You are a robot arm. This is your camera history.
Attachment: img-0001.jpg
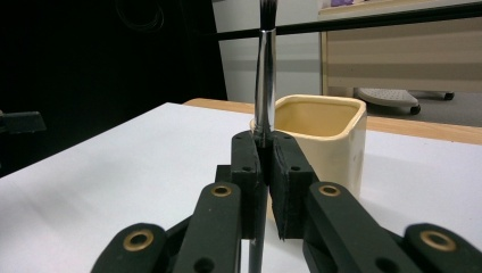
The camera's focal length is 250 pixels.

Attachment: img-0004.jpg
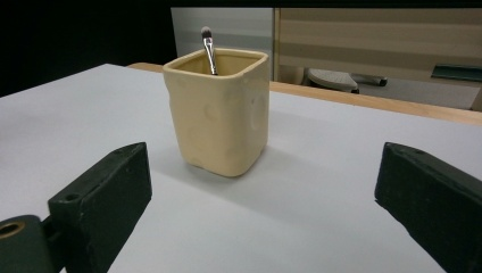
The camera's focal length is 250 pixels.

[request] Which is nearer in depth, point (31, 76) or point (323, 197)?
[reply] Point (323, 197) is nearer the lens.
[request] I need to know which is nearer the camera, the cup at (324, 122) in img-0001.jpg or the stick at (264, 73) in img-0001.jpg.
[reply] Closer: the stick
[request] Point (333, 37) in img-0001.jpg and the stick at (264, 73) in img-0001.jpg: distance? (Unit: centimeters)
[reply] Straight line: 142.4 centimeters.
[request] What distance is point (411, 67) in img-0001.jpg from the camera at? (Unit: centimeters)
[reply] That's 118.4 centimeters.
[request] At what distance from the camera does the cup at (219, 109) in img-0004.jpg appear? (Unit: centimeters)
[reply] The camera is 20.3 centimeters from the cup at (219, 109) in img-0004.jpg.
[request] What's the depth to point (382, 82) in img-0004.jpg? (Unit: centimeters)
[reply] About 195.8 centimeters from the camera.
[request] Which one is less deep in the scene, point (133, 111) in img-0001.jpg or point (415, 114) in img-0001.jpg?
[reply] Point (133, 111) in img-0001.jpg, I think.
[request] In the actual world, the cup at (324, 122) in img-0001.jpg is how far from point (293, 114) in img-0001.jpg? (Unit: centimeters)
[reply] Just about 3.1 centimeters.
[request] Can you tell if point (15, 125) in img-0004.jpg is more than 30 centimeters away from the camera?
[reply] Yes.
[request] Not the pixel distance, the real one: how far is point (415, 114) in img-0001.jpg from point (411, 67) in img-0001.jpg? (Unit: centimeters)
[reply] My estimate is 58.8 centimeters.
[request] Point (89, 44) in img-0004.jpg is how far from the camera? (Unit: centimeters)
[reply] Looks like 129.2 centimeters.
